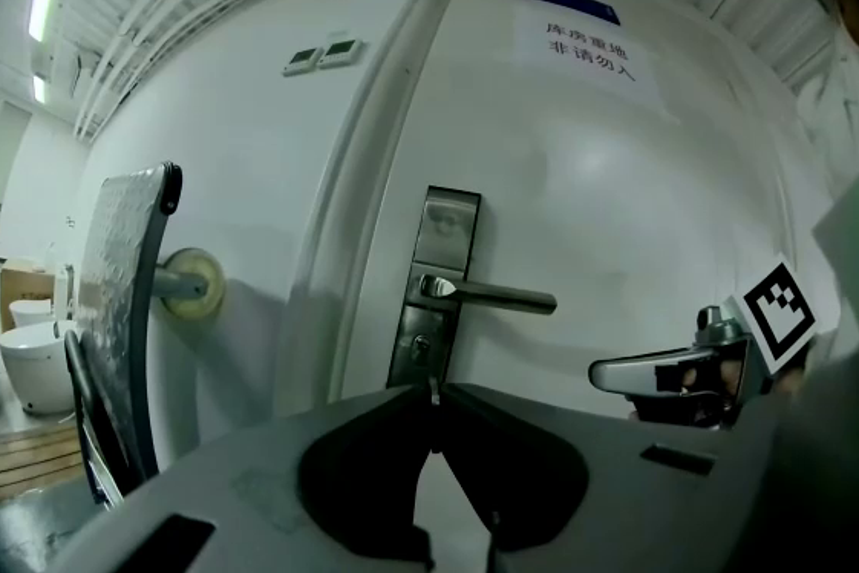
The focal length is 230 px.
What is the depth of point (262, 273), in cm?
34.5
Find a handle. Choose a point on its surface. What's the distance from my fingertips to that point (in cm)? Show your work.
Where the fingertips would meet: pixel (443, 377), depth: about 11.0 cm
Handle: pixel (435, 287), depth: about 22.2 cm
Forward = object depth - fingertip depth = 22.2 - 11.0 = 11.2 cm
Right of the fingertips: about 0.0 cm
Down from the fingertips: about -3.8 cm
Distance = sqrt(forward^2 + right^2 + down^2) = sqrt(11.2^2 + 0.0^2 + (-3.8)^2) = 11.8 cm
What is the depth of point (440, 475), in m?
0.250
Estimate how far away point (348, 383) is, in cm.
27.8
